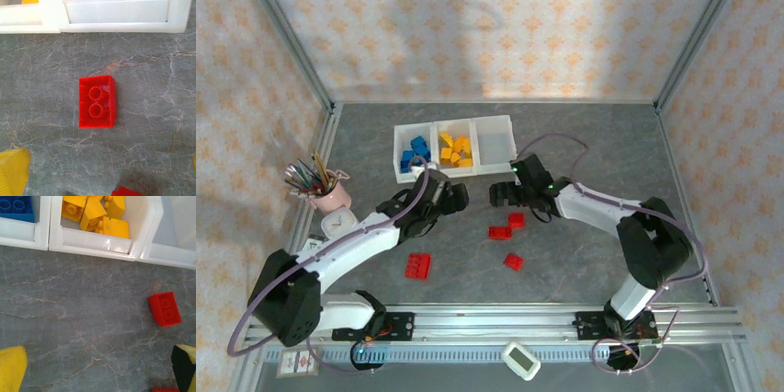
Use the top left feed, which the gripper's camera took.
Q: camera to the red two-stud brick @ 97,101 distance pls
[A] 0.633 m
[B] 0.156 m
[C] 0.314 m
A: [B]
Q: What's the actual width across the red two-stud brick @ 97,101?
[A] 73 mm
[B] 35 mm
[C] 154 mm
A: [B]
